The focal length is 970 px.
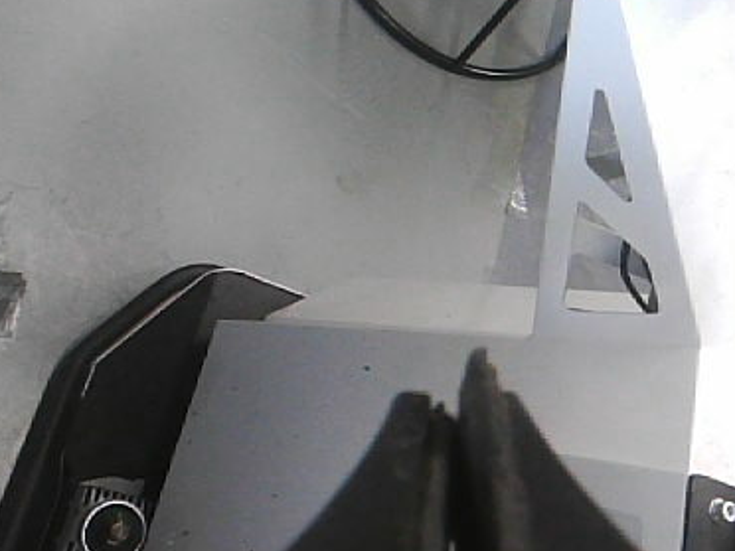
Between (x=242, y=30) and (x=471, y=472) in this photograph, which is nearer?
(x=471, y=472)

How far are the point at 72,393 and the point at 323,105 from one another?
0.482 metres

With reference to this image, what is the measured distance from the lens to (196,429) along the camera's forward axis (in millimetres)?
827

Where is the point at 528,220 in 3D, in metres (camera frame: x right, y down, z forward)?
(0.221, -0.076, 1.315)

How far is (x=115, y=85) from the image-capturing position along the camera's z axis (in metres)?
1.072

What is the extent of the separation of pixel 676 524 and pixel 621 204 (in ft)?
0.581

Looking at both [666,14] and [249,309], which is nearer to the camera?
[666,14]

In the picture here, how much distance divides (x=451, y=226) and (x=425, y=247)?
0.053 m

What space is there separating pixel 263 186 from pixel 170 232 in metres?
0.125

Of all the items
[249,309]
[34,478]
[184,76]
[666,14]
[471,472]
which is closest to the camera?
[471,472]

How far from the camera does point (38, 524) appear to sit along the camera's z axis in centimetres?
87.2

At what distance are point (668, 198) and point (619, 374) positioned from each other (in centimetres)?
11.7

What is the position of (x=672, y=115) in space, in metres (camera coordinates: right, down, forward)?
(0.139, -0.073, 0.430)

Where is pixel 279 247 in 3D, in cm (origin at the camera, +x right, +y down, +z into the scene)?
(-10.0, -3.2, 112.6)

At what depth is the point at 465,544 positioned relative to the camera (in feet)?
0.366

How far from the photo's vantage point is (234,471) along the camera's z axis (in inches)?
29.81

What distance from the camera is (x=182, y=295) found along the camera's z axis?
927mm

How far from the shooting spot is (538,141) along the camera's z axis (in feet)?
4.432

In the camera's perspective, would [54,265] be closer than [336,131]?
Yes

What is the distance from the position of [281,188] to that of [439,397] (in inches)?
22.60

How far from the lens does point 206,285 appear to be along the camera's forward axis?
36.99 inches

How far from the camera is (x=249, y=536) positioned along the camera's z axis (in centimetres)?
70.7

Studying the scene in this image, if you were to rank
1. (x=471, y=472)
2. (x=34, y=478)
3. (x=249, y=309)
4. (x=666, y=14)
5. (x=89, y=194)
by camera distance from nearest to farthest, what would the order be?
(x=471, y=472) → (x=666, y=14) → (x=34, y=478) → (x=249, y=309) → (x=89, y=194)
